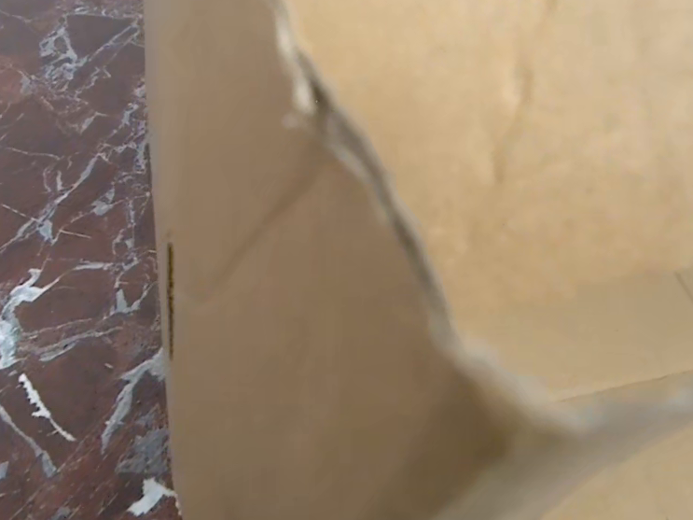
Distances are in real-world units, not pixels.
Operator: What is the Euclidean distance between the point at (675, 132) and the point at (93, 498)? A rough figure will do.
Robot: Roughly 18 centimeters in a straight line.
Operator: What's the depth to the point at (552, 154)? A rough figure will do.
Robot: 6 centimeters, roughly.
Operator: Which is more close to camera, the point at (93, 498) or the point at (675, 132)?
Robot: The point at (675, 132) is closer to the camera.
